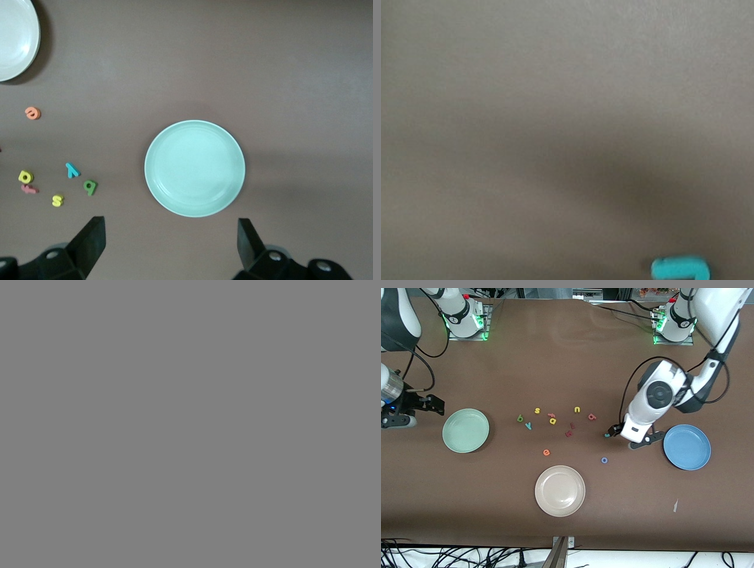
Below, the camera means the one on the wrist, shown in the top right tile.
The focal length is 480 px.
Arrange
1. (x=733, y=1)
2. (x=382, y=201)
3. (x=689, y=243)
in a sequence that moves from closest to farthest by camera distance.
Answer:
(x=733, y=1) → (x=689, y=243) → (x=382, y=201)

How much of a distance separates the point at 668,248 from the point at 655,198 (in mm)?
31

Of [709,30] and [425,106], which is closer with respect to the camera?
[709,30]

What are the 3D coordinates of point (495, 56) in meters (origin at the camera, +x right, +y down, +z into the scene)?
(-0.037, -0.044, 0.265)

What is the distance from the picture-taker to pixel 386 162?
28.2cm

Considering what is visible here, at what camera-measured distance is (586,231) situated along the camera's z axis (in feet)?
0.893

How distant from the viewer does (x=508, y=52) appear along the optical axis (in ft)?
0.864

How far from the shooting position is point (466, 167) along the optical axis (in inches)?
10.89

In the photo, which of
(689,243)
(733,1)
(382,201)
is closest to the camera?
(733,1)

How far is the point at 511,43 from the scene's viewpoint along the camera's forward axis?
26.2 centimetres

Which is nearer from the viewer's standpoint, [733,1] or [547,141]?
[733,1]

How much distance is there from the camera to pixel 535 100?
0.870ft

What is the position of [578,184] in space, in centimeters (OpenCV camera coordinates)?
(0.7, 2.5, 26.9)

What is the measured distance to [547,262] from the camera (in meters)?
0.278

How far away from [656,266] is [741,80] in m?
0.114

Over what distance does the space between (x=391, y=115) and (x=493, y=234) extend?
8.5 cm

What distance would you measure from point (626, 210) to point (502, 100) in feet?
0.301

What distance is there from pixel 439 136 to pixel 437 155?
0.010 metres

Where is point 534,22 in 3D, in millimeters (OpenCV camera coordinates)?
(-16, -62, 259)

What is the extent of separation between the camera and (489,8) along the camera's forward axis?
0.857 feet

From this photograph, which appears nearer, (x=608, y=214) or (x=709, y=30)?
(x=709, y=30)

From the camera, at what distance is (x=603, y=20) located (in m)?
0.253

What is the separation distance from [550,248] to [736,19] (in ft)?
0.538
